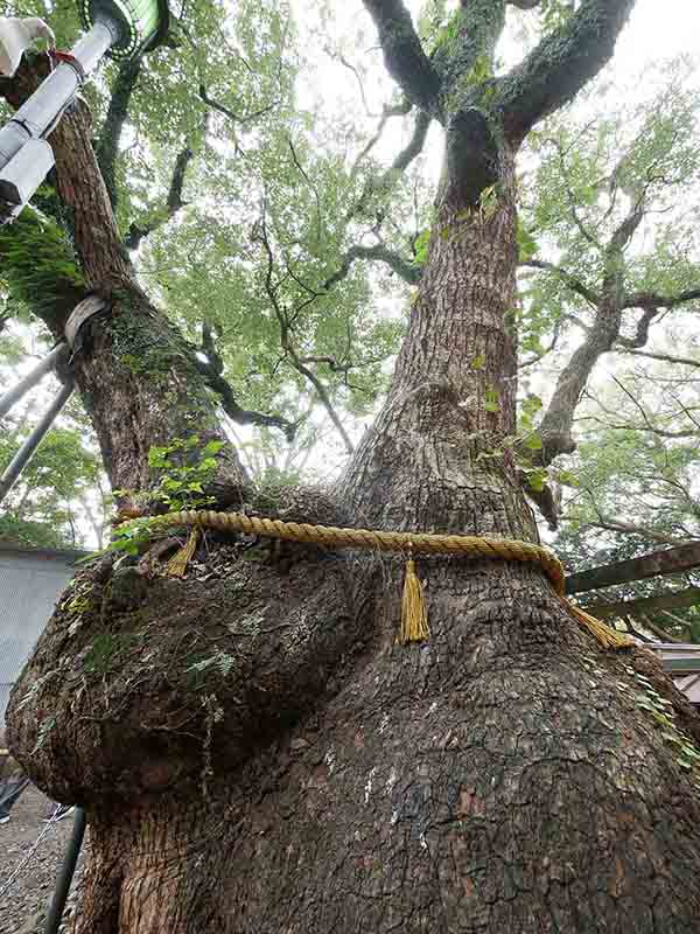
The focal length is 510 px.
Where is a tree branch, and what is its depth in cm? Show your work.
Pixel: (593, 341)
Edge pixels: (544, 465), (644, 189)
Apparent size = sqrt((644 - 544)^2 + (465 - 189)^2) = 294 px
Physical size ≈ 280.0 cm
Distance = focal length * physical size / apparent size = 510 * 280.0 / 294 = 485.7 cm
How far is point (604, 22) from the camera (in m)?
3.088
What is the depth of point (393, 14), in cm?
344.0
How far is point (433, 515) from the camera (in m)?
2.051
